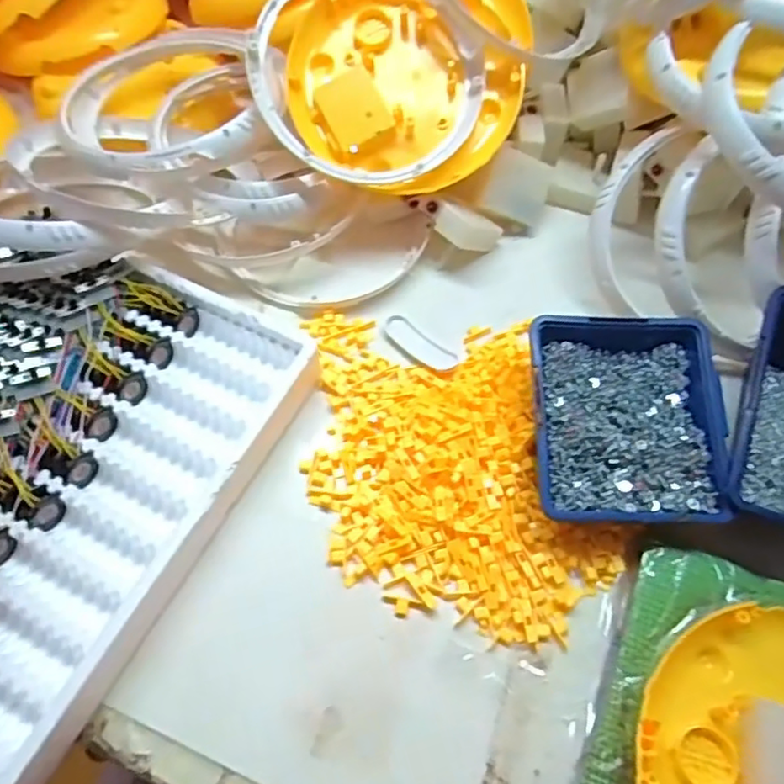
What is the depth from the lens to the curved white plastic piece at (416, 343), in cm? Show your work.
Opposite edges: (385, 319), (453, 368)
True size parallel to the image plane ~ 6.5 cm
Size in pixels = sqrt((453 - 385)**2 + (368 - 319)**2) = 84 px
Focal length ~ 620 px
Distance from the camera = focal length * true size / size in pixels = 620 * 6.5 / 84 = 48.0 cm
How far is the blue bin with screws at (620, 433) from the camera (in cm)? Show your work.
Opposite edges: (631, 317), (631, 522)
True size parallel to the image plane ~ 13.7 cm
Size in pixels = 522 - 317 = 205 px
Distance from the camera = focal length * true size / size in pixels = 620 * 13.7 / 205 = 41.4 cm
